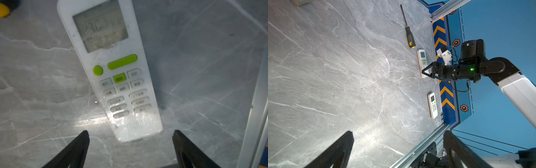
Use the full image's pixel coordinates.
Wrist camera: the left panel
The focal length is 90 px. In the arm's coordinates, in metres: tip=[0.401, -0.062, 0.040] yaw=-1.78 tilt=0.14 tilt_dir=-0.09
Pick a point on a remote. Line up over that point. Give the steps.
Remote: at (110, 72)
Where the gripper would land: (130, 125)
Error right in the picture ≈ -0.018 m
Error up in the picture ≈ 0.056 m
Picture right, in the arm's axes = (cos(yaw), sin(yaw)) = (cos(-1.78), sin(-1.78)) = (-0.208, -0.978)
Picture up, in the arm's axes = (-sin(yaw), cos(yaw)) = (0.978, -0.208)
Move = error right · picture right + error up · picture up = -0.018 · (-0.208, -0.978) + 0.056 · (0.978, -0.208) = (0.059, 0.006) m
New position = tip + move = (0.401, -0.062) + (0.059, 0.006) = (0.460, -0.056) m
Distance to move = √(0.059² + 0.006²) = 0.059 m
Lined up already (within 0.02 m)? 0.059 ≥ 0.02, so no
